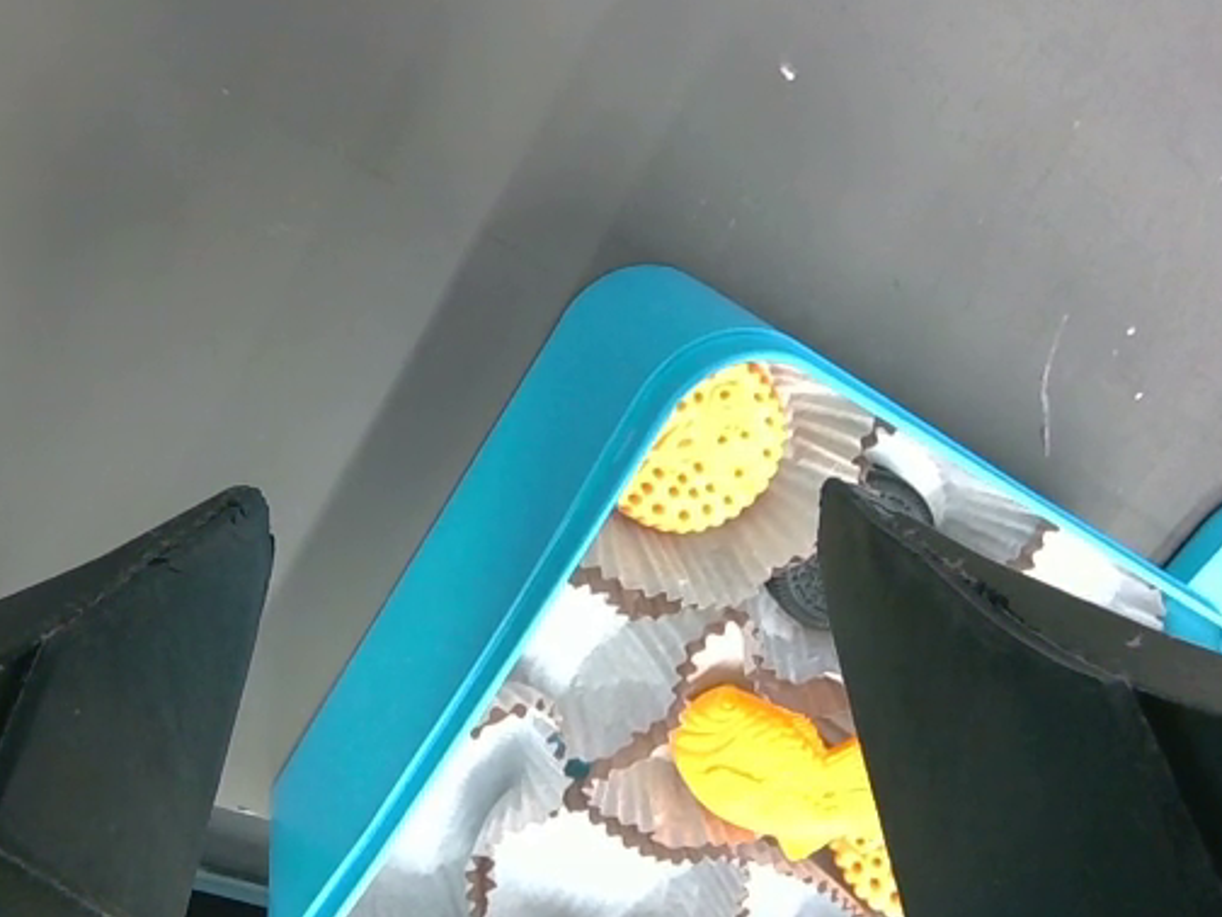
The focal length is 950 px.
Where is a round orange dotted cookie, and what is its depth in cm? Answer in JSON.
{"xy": [718, 450], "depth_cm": 22.3}
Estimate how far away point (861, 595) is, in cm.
12.7
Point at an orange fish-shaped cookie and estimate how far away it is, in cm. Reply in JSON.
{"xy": [755, 760], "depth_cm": 24.4}
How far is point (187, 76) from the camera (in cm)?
18.2
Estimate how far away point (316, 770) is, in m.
0.224
